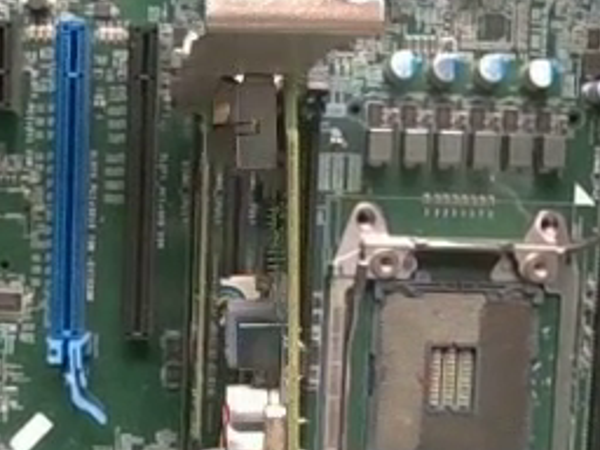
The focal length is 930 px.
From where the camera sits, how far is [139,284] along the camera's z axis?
263 mm

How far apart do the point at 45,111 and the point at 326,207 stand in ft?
0.287

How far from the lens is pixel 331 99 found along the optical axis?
27.7 centimetres

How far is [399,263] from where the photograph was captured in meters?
0.276

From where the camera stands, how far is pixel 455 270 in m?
0.283

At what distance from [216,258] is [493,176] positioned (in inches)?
3.43

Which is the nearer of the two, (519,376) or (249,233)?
(249,233)

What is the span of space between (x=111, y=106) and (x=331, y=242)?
76 mm

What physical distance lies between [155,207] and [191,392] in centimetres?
5.6

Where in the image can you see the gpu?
(240, 270)

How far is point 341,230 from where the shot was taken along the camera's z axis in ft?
0.914

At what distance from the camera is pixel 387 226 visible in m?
0.281

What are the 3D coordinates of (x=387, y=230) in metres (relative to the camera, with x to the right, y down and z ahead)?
(0.026, 0.002, 0.281)

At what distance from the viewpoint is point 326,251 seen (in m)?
0.278

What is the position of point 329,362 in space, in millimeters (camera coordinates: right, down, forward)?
(8, 41, 278)

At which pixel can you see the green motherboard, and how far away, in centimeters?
[3, 270], 26.4 centimeters

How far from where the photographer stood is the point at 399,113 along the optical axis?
27.9cm

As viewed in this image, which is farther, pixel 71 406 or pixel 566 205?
pixel 566 205

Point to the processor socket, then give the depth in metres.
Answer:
(448, 376), 0.284 metres
